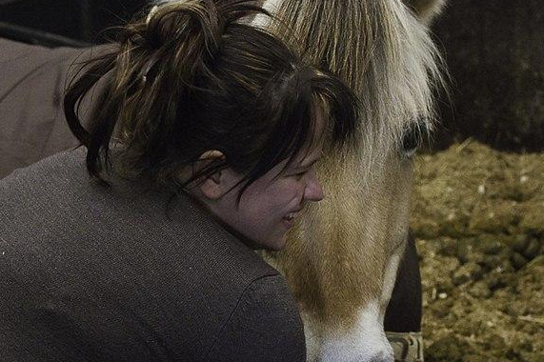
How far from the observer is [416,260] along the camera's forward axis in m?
2.56

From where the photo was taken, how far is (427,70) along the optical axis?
224 centimetres

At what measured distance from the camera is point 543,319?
3028mm

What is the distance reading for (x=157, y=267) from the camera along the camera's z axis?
134 cm

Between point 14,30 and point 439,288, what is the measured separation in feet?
6.18

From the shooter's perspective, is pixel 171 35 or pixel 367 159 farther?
pixel 367 159

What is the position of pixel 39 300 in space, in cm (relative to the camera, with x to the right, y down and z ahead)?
(-37, 19, 137)

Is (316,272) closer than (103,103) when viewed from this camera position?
No

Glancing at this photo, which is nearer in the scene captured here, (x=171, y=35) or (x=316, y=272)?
(x=171, y=35)

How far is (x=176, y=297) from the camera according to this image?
4.35 feet

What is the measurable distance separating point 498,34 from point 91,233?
2744mm

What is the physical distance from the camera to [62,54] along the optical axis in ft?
8.09

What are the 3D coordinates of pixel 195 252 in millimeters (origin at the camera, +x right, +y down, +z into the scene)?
(-119, 112, 1348)

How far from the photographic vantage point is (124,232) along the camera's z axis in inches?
53.7

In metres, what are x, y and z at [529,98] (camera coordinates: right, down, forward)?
(1.12, -0.36, 3.75)

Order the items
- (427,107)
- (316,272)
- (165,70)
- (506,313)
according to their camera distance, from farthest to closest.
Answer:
(506,313) > (427,107) > (316,272) > (165,70)

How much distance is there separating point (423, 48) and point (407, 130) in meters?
0.23

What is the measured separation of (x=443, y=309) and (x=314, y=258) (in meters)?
1.55

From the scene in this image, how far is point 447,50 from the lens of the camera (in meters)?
3.82

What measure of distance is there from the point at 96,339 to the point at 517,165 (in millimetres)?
2808

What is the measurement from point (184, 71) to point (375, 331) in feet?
2.25

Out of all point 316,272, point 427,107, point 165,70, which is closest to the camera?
point 165,70

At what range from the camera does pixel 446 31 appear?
3.80m
